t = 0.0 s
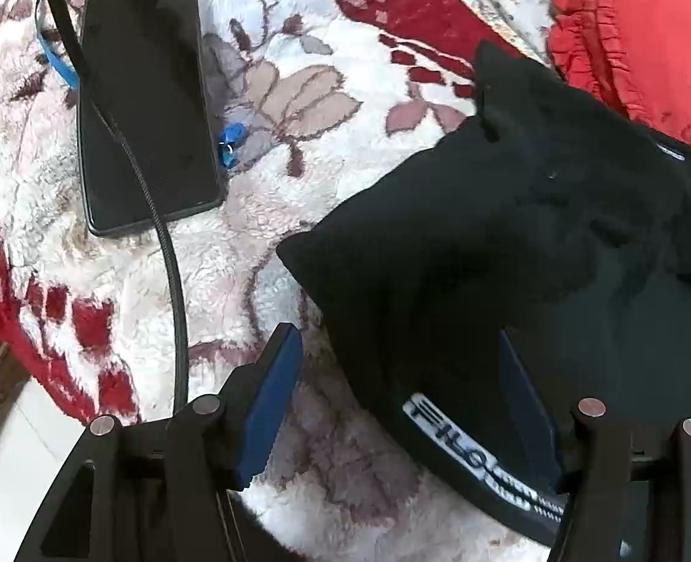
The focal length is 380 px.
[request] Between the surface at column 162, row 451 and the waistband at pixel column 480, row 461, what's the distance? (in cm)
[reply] approx 11.1 centimetres
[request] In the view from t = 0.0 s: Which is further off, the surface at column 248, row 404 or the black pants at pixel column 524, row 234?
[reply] My answer is the black pants at pixel column 524, row 234.
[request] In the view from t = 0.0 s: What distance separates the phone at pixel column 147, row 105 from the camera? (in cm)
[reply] 16.3 centimetres or so.
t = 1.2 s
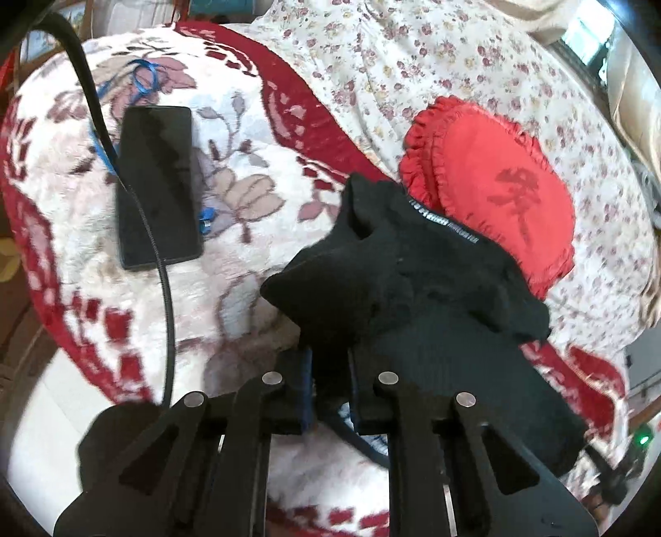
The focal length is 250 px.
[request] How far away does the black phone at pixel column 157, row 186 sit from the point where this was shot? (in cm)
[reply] Around 17.1 centimetres.
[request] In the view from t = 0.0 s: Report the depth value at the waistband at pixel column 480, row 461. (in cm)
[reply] Somewhere near 12.7 centimetres.
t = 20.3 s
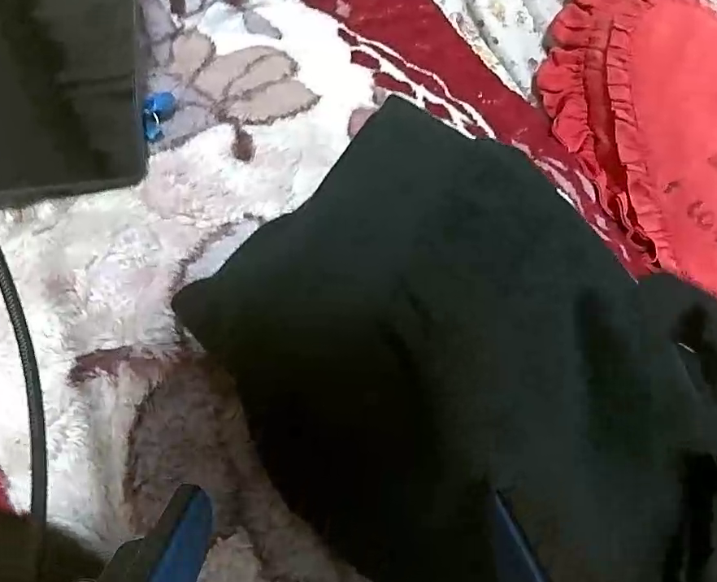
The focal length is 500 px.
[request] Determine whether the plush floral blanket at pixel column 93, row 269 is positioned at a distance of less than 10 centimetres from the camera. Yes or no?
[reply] No
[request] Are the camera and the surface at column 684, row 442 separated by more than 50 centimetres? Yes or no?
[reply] No
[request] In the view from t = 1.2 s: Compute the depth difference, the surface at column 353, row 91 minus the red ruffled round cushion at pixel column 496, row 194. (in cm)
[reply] Estimated 9.4 centimetres.
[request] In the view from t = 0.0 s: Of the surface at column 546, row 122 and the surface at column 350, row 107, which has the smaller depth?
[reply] The surface at column 546, row 122, it seems.
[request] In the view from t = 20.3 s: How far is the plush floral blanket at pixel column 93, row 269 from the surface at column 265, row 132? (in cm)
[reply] Approximately 9.6 centimetres.
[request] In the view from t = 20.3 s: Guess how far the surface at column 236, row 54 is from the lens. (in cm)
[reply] The surface at column 236, row 54 sits about 24.2 centimetres away.
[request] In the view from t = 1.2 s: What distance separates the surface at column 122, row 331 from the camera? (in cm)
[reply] 14.0 centimetres or so.
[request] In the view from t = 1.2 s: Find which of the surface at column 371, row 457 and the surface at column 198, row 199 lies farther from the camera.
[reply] The surface at column 198, row 199.
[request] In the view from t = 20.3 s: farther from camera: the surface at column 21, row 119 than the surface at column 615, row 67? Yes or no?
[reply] No
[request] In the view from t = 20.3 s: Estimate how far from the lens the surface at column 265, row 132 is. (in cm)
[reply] Close to 20.6 centimetres.
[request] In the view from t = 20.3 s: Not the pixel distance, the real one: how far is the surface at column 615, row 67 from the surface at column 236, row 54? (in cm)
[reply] I'd say 28.8 centimetres.
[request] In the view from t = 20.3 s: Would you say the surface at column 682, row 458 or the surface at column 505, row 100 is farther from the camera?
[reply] It would be the surface at column 505, row 100.
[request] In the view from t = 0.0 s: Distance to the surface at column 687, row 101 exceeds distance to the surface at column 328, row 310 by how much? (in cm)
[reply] The surface at column 687, row 101 is 5.6 centimetres farther back.
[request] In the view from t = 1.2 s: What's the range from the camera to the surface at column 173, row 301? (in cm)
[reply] That's 16.3 centimetres.
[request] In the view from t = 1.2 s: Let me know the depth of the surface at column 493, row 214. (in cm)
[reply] About 32.4 centimetres.
